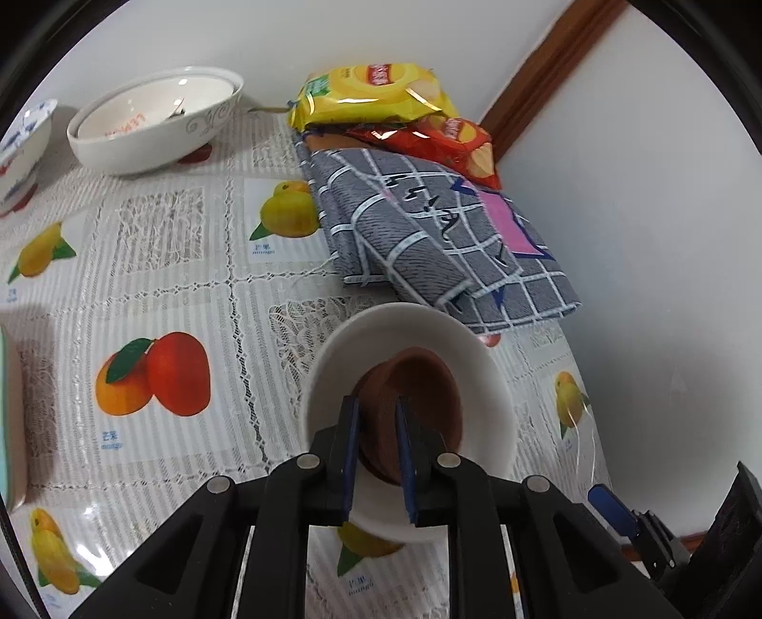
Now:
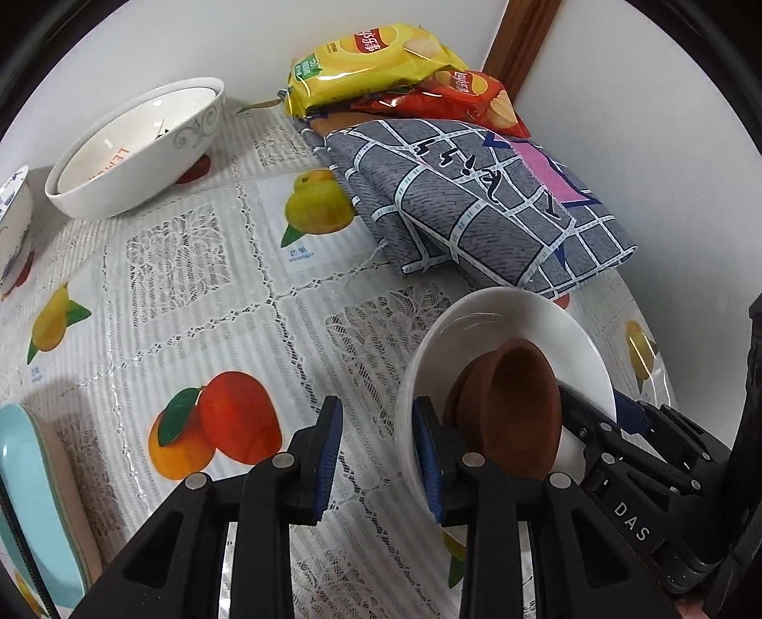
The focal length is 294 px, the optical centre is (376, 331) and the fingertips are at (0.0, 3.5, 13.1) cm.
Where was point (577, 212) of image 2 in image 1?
[527, 263]
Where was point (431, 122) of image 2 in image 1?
[411, 159]
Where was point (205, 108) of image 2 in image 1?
[221, 102]
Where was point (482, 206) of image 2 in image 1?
[421, 237]
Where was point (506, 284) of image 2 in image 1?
[424, 303]
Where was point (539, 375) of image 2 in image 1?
[441, 387]
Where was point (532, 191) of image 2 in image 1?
[486, 237]
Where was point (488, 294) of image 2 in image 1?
[402, 308]
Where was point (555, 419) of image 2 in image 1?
[453, 429]
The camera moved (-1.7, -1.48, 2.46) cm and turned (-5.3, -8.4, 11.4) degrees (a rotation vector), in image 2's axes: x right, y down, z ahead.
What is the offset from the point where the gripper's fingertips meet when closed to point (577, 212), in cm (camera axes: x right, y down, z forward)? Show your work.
Same point in image 1: (527, 263)
Lens distortion: too large to triangulate
Depth ≈ 22.1 cm
Right of the camera ≈ 19.8 cm
Down from the camera ≈ -11.7 cm
Offset = (right, down, depth) − fingertips = (19.8, -11.7, 22.1) − (0.0, 3.5, 13.1) = (19.8, -15.2, 9.0) cm
Between the fingers? no
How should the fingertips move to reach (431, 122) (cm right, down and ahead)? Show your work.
Same point in image 1: (411, 159)
Lens distortion: too large to triangulate
Depth ≈ 20.7 cm
Right of the camera ≈ 4.9 cm
Down from the camera ≈ -18.4 cm
Offset = (right, down, depth) − fingertips = (4.9, -18.4, 20.7) − (0.0, 3.5, 13.1) = (4.9, -21.9, 7.6) cm
Between the fingers? no
